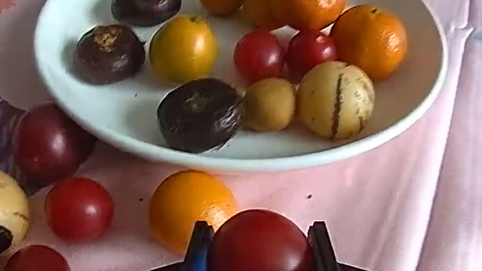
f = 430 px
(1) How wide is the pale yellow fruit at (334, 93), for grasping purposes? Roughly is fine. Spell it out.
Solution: four centimetres
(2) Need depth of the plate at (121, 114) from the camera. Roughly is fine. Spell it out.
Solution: twenty-two centimetres
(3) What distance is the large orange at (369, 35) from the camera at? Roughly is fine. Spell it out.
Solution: twenty-three centimetres
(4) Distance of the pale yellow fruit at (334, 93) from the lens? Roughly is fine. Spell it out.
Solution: twenty centimetres
